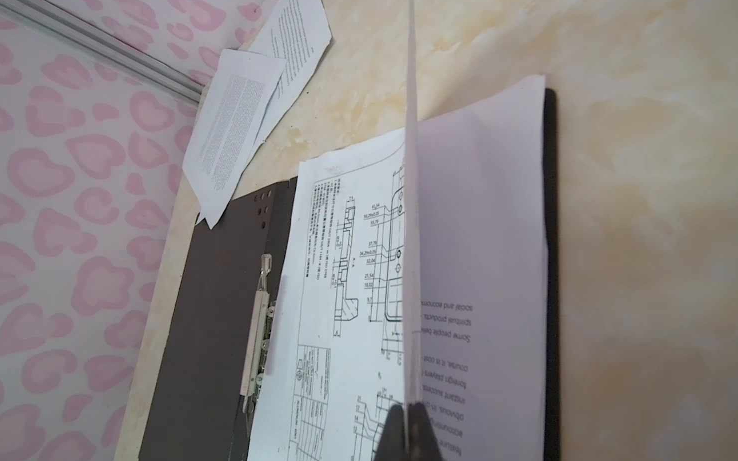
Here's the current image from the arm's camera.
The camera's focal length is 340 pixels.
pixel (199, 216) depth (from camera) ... 492 mm
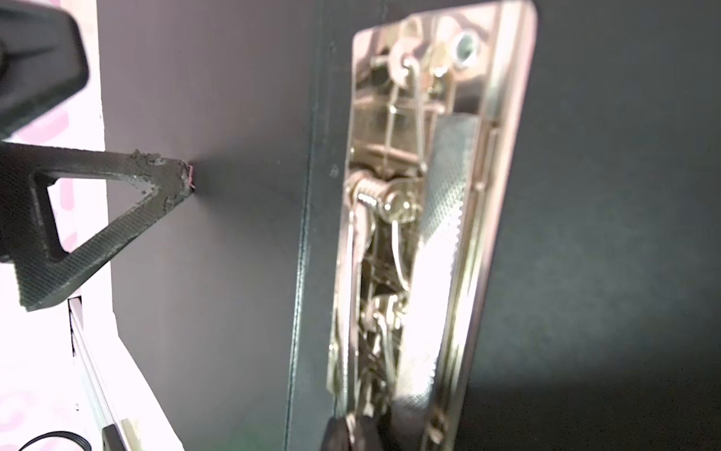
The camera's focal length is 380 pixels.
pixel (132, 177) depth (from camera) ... 161 mm
